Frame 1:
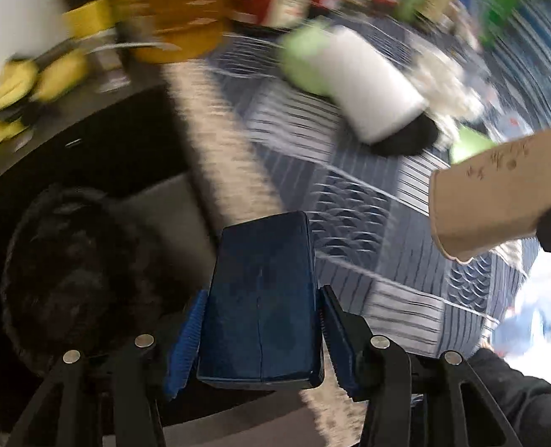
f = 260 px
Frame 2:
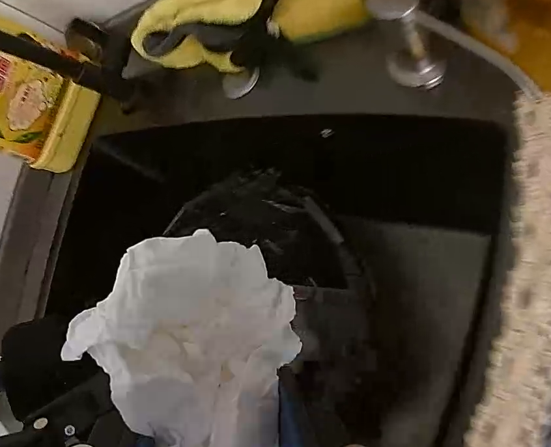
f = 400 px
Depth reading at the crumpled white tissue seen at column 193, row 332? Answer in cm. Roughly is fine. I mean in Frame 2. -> ~10 cm
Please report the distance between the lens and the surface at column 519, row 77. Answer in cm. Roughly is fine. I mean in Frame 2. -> ~15 cm
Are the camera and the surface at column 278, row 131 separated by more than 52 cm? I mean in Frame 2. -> No
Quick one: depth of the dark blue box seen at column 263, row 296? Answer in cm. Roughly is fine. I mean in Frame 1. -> ~11 cm
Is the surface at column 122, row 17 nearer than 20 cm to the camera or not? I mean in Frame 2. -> No
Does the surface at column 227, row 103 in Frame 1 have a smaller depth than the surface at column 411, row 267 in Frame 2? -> Yes
